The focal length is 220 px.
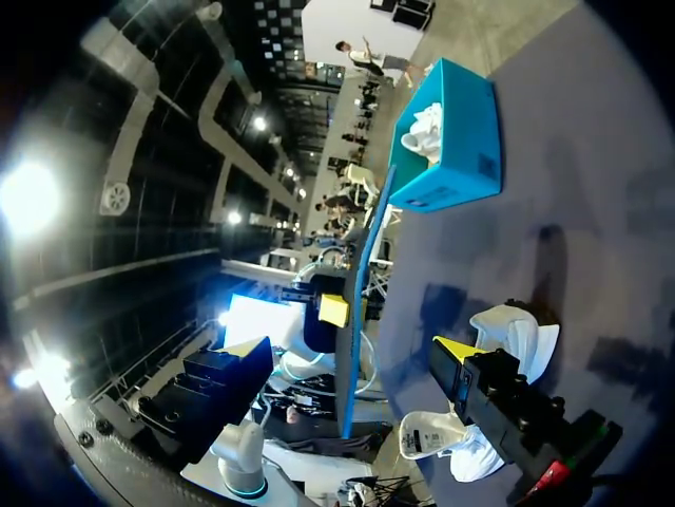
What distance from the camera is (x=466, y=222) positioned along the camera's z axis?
44.6cm

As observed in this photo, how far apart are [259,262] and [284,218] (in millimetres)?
1625

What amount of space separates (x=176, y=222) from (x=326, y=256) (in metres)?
3.55

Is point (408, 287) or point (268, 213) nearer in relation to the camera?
point (408, 287)

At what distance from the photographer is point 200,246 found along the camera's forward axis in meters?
4.63

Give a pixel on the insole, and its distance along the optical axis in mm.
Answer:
(355, 338), 156 mm

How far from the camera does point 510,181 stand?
30.6cm

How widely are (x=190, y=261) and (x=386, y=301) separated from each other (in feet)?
17.30

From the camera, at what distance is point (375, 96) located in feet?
18.03

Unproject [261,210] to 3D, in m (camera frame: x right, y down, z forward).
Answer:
(-2.905, -1.553, 6.528)

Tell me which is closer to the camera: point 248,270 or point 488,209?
point 488,209

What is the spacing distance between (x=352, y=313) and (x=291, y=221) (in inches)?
277.56

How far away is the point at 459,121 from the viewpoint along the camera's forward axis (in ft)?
1.02

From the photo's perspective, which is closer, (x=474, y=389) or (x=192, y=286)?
(x=474, y=389)

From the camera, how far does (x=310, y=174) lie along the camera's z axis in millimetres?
6858

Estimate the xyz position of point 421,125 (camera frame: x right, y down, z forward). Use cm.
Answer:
(17.8, -34.7, 47.9)

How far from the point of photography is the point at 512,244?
0.980 feet

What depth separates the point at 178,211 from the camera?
145.20 inches
